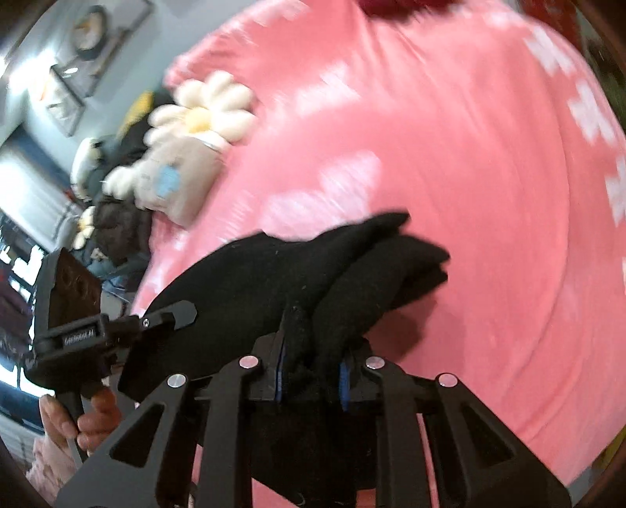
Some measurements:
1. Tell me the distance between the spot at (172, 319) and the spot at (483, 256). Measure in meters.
0.315
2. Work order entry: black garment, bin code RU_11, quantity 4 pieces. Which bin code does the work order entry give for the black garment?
Bin code RU_11
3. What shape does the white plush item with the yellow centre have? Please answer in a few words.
A flower with rounded petals.
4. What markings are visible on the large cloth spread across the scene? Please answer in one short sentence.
The cloth bears pale, flower-like shapes.
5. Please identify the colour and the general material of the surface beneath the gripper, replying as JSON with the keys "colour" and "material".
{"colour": "pink", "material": "fabric"}
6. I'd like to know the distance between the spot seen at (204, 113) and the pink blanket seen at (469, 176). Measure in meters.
1.022
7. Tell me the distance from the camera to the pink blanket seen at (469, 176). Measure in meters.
0.297
